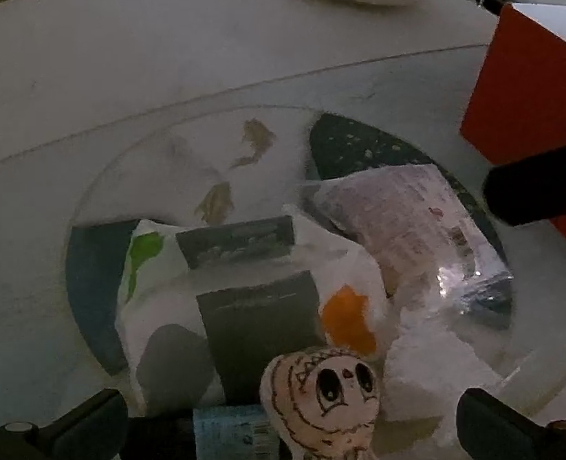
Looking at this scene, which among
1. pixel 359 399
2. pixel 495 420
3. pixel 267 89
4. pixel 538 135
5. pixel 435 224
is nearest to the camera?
pixel 495 420

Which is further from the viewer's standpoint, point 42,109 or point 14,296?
point 42,109

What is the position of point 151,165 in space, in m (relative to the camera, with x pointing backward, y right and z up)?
(-0.309, -0.081, 0.040)

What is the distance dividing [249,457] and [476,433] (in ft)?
0.288

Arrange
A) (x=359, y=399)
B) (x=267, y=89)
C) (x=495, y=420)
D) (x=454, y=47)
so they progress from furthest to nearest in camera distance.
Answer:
(x=454, y=47), (x=267, y=89), (x=359, y=399), (x=495, y=420)

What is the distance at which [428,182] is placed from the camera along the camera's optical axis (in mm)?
245

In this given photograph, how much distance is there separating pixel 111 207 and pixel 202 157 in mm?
67

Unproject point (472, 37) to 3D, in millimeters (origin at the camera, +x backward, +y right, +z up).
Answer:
(-512, 205, 215)

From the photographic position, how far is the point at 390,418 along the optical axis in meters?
0.195

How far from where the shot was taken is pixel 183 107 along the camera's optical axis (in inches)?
13.97

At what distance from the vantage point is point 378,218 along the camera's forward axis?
23.4 cm

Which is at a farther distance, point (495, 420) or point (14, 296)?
point (14, 296)

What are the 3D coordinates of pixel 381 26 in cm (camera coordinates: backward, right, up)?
(-49.2, 9.8, 21.0)

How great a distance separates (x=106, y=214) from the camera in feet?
0.912

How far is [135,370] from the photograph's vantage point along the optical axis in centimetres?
18.7

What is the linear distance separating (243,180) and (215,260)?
0.119m

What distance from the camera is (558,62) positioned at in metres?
0.271

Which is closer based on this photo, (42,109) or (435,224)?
(435,224)

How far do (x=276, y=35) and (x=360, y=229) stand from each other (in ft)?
0.923

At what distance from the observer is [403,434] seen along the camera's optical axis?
20.9 cm

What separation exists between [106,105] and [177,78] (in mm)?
62

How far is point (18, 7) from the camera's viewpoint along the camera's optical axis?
47.3 cm

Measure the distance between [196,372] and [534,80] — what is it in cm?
26.5
